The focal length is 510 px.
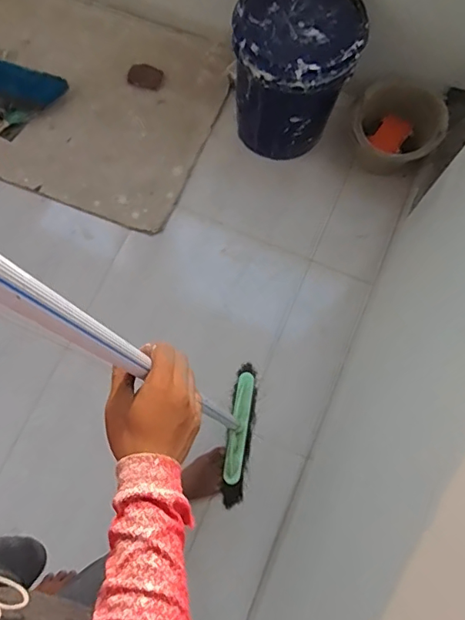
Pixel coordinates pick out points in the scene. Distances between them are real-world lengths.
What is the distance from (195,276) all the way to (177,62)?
69.8 centimetres

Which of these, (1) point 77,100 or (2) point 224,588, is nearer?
(2) point 224,588

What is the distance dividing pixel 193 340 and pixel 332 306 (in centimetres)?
39.3

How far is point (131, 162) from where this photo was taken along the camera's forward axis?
1.483 metres

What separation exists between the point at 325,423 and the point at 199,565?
45.0cm

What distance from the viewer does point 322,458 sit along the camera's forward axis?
1215 mm

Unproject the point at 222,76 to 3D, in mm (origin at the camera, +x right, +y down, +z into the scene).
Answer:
(-33, -716, 1548)

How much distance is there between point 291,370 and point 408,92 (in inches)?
31.61

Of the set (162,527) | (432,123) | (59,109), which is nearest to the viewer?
(162,527)

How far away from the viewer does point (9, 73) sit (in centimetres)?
145.5

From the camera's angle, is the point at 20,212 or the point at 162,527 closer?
the point at 162,527

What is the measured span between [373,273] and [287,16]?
66.4cm

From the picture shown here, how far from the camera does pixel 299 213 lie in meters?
1.425

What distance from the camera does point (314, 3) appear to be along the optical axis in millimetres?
1208

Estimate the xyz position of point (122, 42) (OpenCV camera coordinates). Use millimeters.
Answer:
(-346, -843, 1569)

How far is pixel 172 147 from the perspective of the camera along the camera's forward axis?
1488 mm

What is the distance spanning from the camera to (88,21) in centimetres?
161.4

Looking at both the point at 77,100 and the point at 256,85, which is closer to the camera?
the point at 256,85

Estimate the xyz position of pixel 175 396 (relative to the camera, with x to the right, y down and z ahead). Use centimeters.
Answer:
(-5.3, 7.9, 46.1)

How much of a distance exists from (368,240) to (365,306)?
0.192 metres

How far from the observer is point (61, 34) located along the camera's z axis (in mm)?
1585

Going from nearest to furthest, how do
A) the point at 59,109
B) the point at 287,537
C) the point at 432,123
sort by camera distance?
the point at 287,537
the point at 432,123
the point at 59,109

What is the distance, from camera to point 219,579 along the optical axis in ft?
3.835
